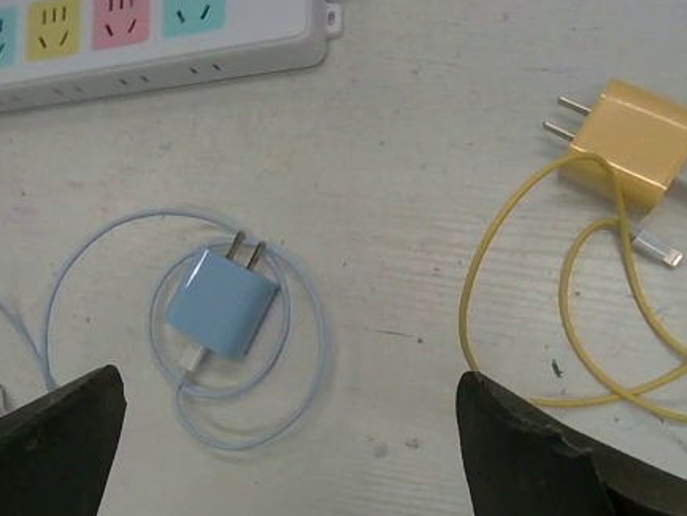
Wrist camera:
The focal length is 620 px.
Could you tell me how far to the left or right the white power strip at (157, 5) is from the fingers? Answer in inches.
Measured left/right from the fingertips, the white power strip at (157, 5) sits 3 in to the left.

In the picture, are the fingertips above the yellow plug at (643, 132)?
No.

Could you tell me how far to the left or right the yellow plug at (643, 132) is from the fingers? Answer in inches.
Measured left/right from the fingertips, the yellow plug at (643, 132) sits 5 in to the right.

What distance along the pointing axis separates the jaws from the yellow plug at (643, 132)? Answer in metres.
For the fingertips to be even with the yellow plug at (643, 132), the arm must advance 0.13 m.

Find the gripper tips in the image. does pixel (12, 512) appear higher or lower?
In the image, pixel (12, 512) appears lower than the gripper tips.

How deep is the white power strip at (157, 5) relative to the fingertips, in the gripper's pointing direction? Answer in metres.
Along where the gripper points, the separation between its tips and the white power strip at (157, 5) is 0.24 m.

